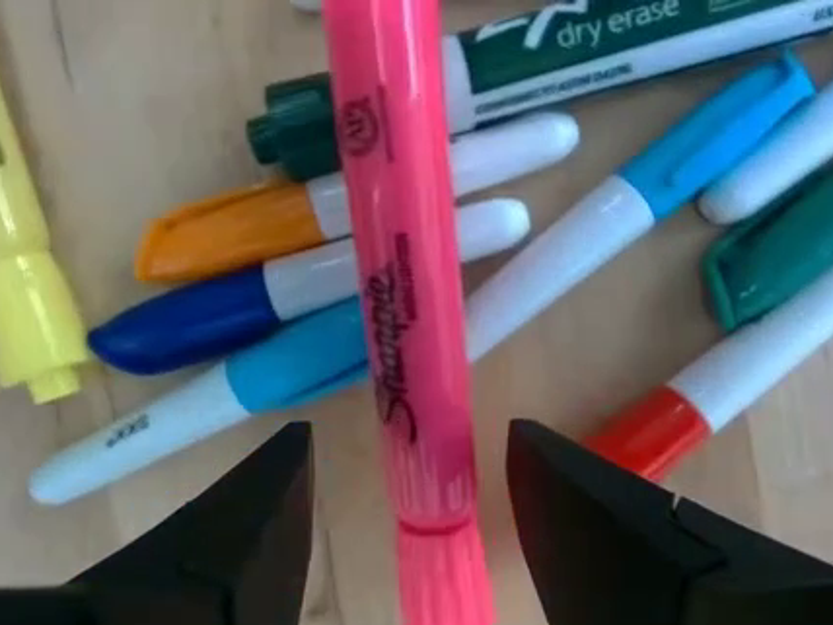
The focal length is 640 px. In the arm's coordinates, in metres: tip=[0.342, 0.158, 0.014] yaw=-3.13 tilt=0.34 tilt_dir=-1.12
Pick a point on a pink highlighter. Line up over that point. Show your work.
Pink highlighter: pixel (398, 370)
Where the gripper would land: (425, 452)
Gap right in the image ~ -0.005 m
Gap up in the image ~ 0.014 m
Image right, in the arm's axes = (cos(yaw), sin(yaw)) = (cos(-3.13), sin(-3.13)) = (-1.000, -0.012)
Image up, in the arm's axes = (-sin(yaw), cos(yaw)) = (0.012, -1.000)
Move = gap right * image right + gap up * image up = -0.005 * (-1.000, -0.012) + 0.014 * (0.012, -1.000) = (0.005, -0.014) m
Target = tip + move = (0.342, 0.158) + (0.005, -0.014) = (0.347, 0.144) m
Length of the move = sqrt(0.005**2 + (-0.014)**2) = 0.015 m
Lined up to begin with (within 0.02 m)? 0.015 < 0.02, so yes
